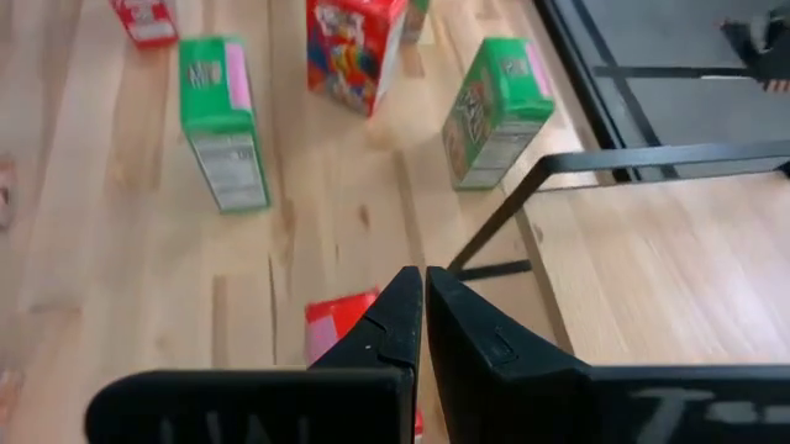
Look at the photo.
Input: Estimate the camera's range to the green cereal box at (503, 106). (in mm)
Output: 291 mm
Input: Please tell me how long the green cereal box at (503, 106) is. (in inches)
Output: 5.3 in
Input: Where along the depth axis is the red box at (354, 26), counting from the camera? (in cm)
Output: 32.4 cm
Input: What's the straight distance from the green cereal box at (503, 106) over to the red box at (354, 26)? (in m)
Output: 0.136 m
